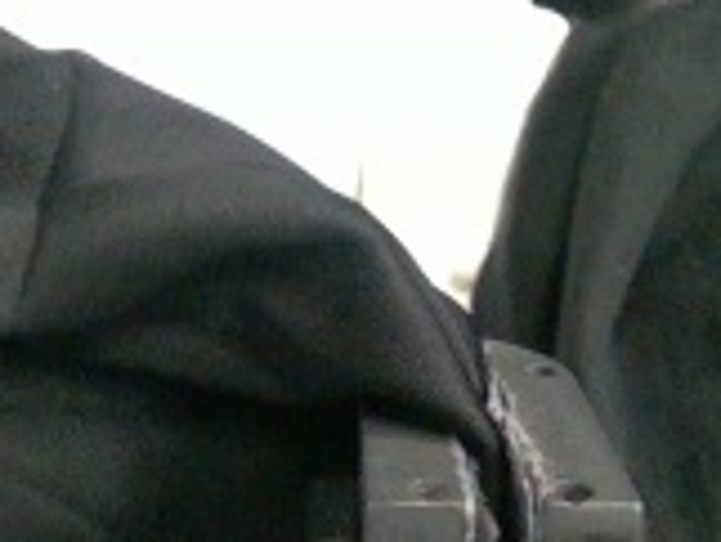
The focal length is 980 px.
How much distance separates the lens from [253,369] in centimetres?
14.0

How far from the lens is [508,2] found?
338 mm

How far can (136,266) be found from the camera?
0.137m

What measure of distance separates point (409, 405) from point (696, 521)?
158 millimetres

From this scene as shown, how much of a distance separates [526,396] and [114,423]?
6.7cm

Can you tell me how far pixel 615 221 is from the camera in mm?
270

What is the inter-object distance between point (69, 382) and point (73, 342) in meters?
0.010

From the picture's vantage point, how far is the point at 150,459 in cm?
15.2

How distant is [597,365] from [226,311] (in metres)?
0.142

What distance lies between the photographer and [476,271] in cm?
29.4

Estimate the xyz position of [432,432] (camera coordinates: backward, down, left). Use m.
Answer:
(-0.110, 0.018, -0.008)

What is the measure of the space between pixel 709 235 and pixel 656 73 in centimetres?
5.7

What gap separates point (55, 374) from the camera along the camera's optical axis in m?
0.152

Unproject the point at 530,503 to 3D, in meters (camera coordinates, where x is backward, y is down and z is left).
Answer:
(-0.087, 0.021, -0.015)

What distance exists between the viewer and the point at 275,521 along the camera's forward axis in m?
0.149

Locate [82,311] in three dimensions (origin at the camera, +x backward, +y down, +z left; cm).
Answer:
(-14.0, 0.6, 4.0)

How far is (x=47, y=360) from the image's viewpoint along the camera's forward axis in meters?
0.151
